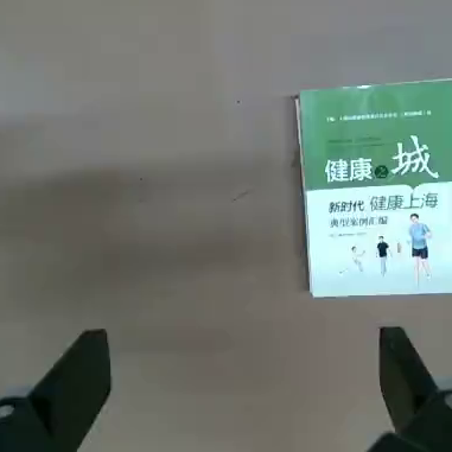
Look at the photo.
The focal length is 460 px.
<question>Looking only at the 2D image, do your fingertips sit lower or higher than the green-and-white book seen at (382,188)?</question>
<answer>In the 2D image, the fingertips appear lower than the green-and-white book seen at (382,188).</answer>
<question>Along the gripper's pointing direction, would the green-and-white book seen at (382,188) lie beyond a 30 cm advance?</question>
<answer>yes</answer>
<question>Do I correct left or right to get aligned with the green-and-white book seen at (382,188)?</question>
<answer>For the green-and-white book seen at (382,188), it's right.</answer>
